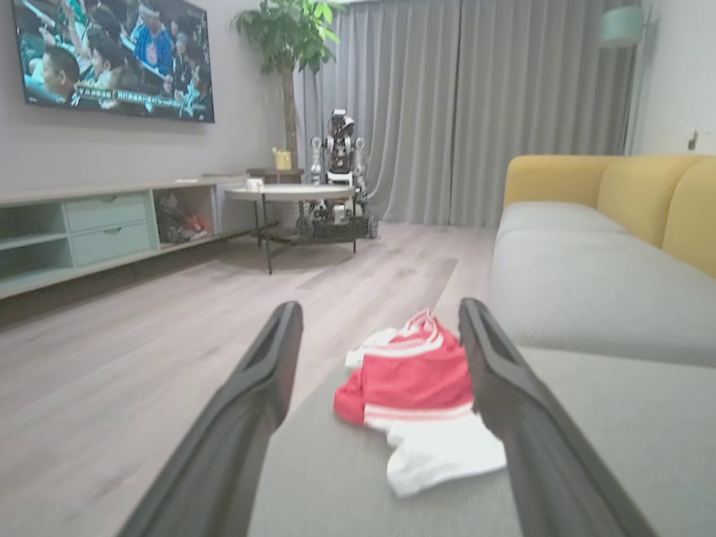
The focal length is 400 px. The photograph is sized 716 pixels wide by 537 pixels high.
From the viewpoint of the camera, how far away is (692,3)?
1.928 m

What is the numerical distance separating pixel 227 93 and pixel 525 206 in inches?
86.52

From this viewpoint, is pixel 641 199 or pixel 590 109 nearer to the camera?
pixel 641 199

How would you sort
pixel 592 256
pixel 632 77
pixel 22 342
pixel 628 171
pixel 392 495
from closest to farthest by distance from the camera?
pixel 392 495
pixel 592 256
pixel 22 342
pixel 628 171
pixel 632 77

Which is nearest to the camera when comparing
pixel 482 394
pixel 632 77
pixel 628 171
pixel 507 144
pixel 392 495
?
pixel 482 394

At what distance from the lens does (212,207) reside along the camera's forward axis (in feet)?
8.025

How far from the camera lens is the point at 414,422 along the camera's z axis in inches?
15.99

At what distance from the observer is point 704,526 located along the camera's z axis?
0.924 feet

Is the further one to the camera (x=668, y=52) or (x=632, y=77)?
(x=632, y=77)

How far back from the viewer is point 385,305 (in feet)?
5.922

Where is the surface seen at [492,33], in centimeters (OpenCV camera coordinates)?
(114.0, -199.3, 322.1)

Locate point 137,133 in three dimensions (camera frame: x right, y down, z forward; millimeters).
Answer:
(-1219, -747, 2204)

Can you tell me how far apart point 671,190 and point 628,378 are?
138.4 cm

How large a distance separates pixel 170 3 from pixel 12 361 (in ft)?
6.519

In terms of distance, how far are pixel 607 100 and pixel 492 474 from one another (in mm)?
3680

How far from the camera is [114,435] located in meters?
1.016

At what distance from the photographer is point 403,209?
3.991m

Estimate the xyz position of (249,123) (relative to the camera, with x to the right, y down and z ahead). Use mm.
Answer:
(-850, -1135, 3094)

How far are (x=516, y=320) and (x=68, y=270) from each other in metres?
1.868

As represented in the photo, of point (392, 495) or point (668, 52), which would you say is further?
point (668, 52)

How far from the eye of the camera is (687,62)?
1971mm

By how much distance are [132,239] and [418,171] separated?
2622 millimetres

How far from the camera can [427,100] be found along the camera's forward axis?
11.786 ft
